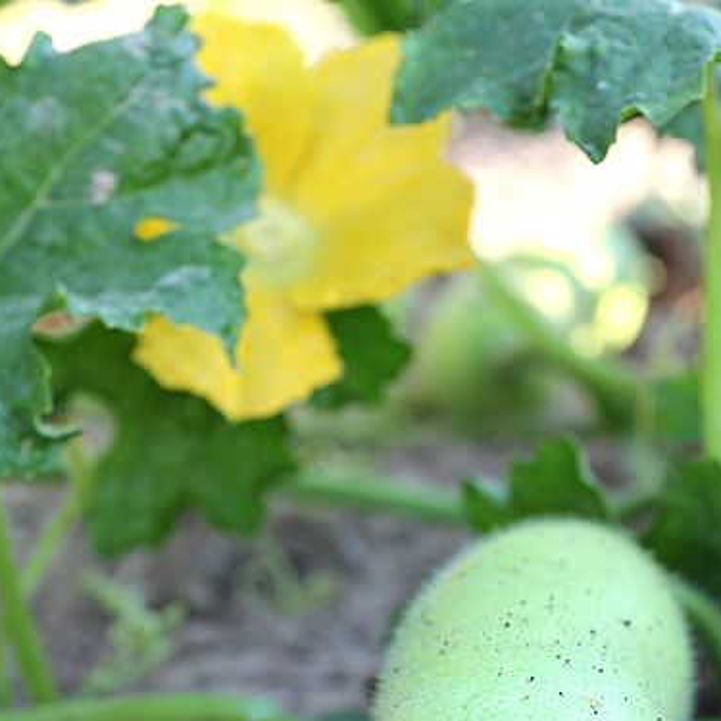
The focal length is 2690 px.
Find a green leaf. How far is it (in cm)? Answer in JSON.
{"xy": [164, 448], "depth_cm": 107.9}
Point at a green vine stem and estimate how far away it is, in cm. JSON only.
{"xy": [720, 281], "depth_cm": 97.5}
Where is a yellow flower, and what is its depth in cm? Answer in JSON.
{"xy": [316, 214], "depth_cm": 103.4}
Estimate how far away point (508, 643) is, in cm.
82.5
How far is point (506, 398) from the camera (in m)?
1.322
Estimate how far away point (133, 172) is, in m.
0.950
